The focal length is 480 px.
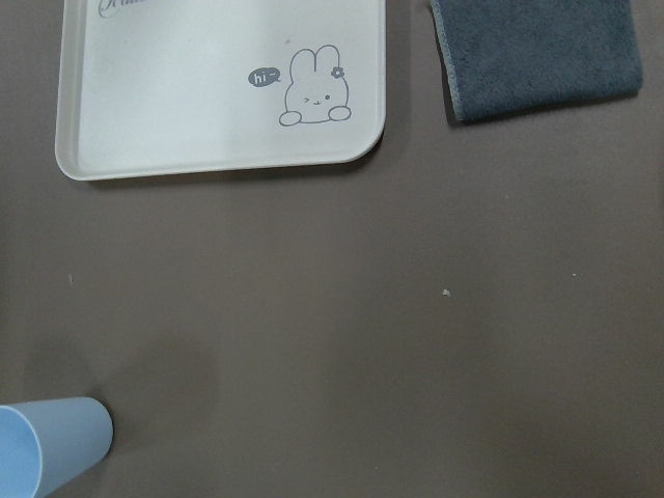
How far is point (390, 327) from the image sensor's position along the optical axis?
35.1cm

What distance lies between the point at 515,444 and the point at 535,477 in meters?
0.024

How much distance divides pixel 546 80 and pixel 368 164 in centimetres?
13.4

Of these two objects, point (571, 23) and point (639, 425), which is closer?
point (639, 425)

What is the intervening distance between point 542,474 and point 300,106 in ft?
1.042

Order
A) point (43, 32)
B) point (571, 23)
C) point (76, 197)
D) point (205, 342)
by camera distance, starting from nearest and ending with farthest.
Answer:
point (571, 23) → point (205, 342) → point (76, 197) → point (43, 32)

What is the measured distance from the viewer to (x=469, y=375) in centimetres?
33.2

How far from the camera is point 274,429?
36.9cm

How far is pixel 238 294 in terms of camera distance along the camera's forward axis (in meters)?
0.388

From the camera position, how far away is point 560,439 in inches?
12.30

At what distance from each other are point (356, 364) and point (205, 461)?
148 mm

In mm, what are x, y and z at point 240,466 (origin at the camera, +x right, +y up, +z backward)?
(-73, -171, -374)

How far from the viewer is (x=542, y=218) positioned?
1.075 ft

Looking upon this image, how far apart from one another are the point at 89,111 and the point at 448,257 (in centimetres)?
35.3

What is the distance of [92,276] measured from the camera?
430 mm

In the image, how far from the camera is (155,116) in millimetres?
425

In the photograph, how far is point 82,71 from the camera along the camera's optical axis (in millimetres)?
453

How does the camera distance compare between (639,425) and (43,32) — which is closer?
(639,425)

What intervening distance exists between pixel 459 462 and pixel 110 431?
0.928 ft

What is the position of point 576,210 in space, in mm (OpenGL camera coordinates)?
(163, 25, -322)

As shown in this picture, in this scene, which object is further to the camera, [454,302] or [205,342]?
[205,342]

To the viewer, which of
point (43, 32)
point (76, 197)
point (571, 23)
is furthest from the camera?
point (43, 32)

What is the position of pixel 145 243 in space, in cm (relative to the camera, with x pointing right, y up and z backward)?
(-16.3, 0.4, -41.8)
